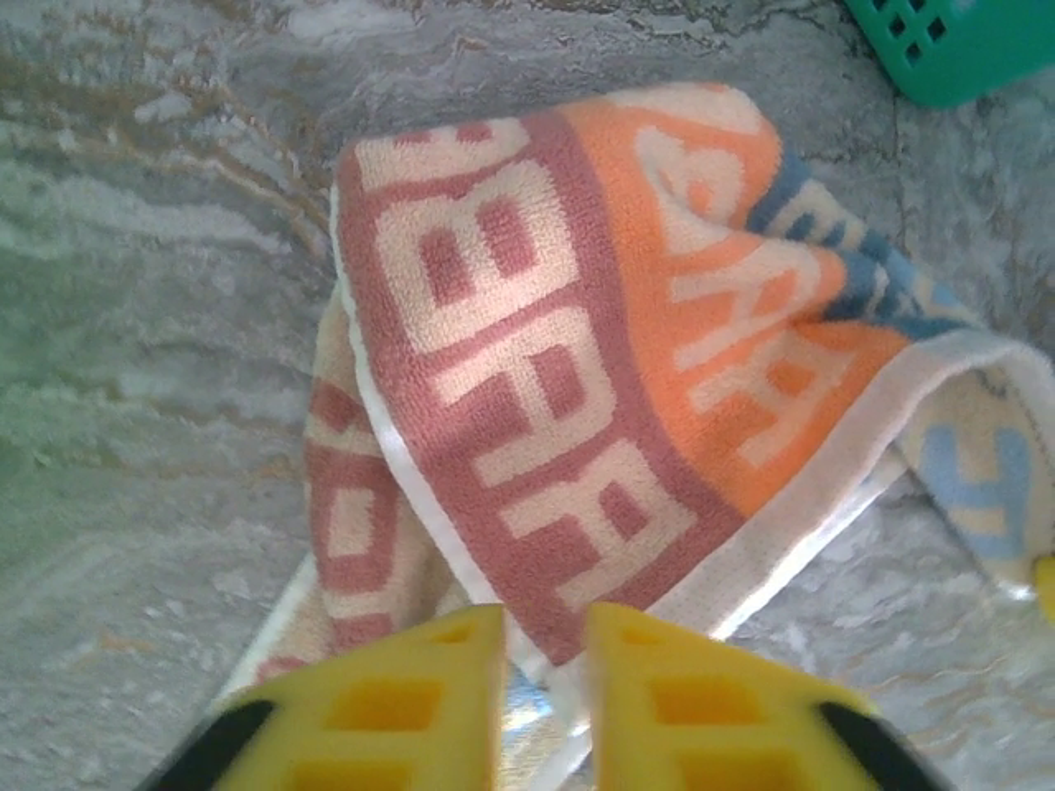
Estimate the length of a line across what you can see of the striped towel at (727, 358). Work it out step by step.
Actual size: about 20.4 cm
Endpoints: (307, 439), (968, 313)
Size in pixels = sqrt((968 - 307)^2 + (439 - 313)^2) = 673 px
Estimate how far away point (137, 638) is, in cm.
17.4
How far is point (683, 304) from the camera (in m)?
0.162
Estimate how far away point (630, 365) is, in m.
0.169
